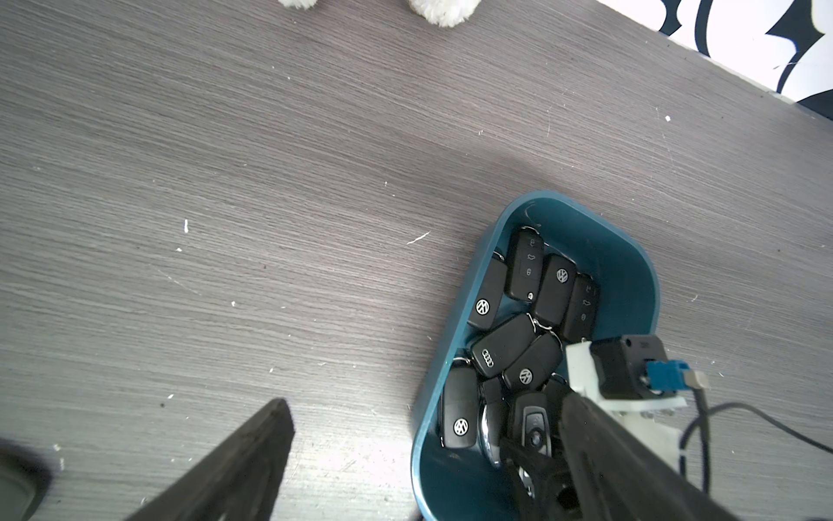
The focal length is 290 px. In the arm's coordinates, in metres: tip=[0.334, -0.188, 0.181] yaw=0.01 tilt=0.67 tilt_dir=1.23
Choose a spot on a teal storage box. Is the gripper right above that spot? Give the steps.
Teal storage box: at (461, 491)
Where the gripper would land: (371, 343)
Error right in the picture ≈ 0.072 m
Error up in the picture ≈ -0.108 m
Picture right, in the arm's axes = (cos(yaw), sin(yaw)) = (cos(0.01), sin(0.01)) = (1.000, 0.010)
Picture up, in the arm's axes = (-sin(yaw), cos(yaw)) = (-0.010, 1.000)
Move = error right · picture right + error up · picture up = 0.072 · (1.000, 0.010) + (-0.108) · (-0.010, 1.000) = (0.073, -0.107) m
Target = tip + move = (0.334, -0.188) + (0.073, -0.107) = (0.407, -0.295) m
Distance to move = √(0.073² + (-0.107)²) = 0.130 m
Lined up (within 0.02 m)? 0.130 ≥ 0.02, so no
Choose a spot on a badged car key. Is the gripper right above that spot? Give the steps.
Badged car key: at (458, 402)
Where the gripper would land: (371, 343)
Error right in the picture ≈ 0.071 m
Error up in the picture ≈ -0.045 m
Picture right, in the arm's axes = (cos(yaw), sin(yaw)) = (cos(0.01), sin(0.01)) = (1.000, 0.010)
Picture up, in the arm's axes = (-sin(yaw), cos(yaw)) = (-0.010, 1.000)
Move = error right · picture right + error up · picture up = 0.071 · (1.000, 0.010) + (-0.045) · (-0.010, 1.000) = (0.071, -0.044) m
Target = tip + move = (0.334, -0.188) + (0.071, -0.044) = (0.405, -0.232) m
Distance to move = √(0.071² + (-0.044)²) = 0.084 m
Lined up (within 0.02 m)? 0.084 ≥ 0.02, so no
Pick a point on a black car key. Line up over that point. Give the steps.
Black car key: at (527, 243)
Where the gripper would land: (371, 343)
Error right in the picture ≈ 0.141 m
Error up in the picture ≈ 0.085 m
Picture right, in the arm's axes = (cos(yaw), sin(yaw)) = (cos(0.01), sin(0.01)) = (1.000, 0.010)
Picture up, in the arm's axes = (-sin(yaw), cos(yaw)) = (-0.010, 1.000)
Move = error right · picture right + error up · picture up = 0.141 · (1.000, 0.010) + 0.085 · (-0.010, 1.000) = (0.140, 0.086) m
Target = tip + move = (0.334, -0.188) + (0.140, 0.086) = (0.474, -0.102) m
Distance to move = √(0.140² + 0.086²) = 0.164 m
Lined up already (within 0.02 m)? 0.164 ≥ 0.02, so no
